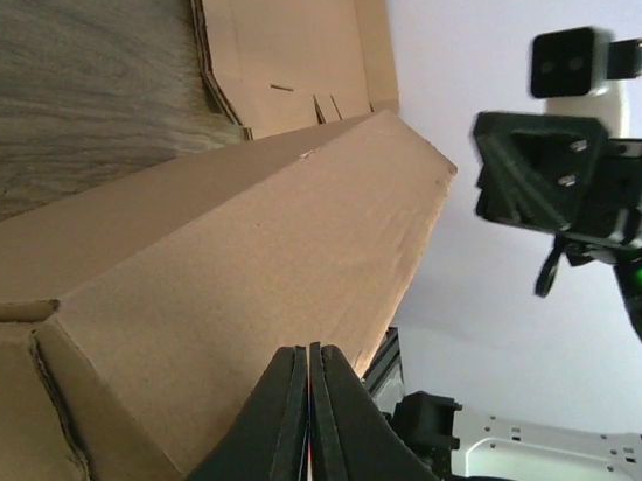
How far must the arm move sideways so the gripper is aligned with the box at pixel <107, 323>? In inches, please. -> Left 1.5 inches.
What up/down adjustment of the end effector, in its own frame, centers it on the box at pixel <107, 323>? In inches, please. -> Up 0.6 inches.
Tell me the distance from the viewpoint to the box at pixel <107, 323>. In inches, please. -> 3.4 inches.
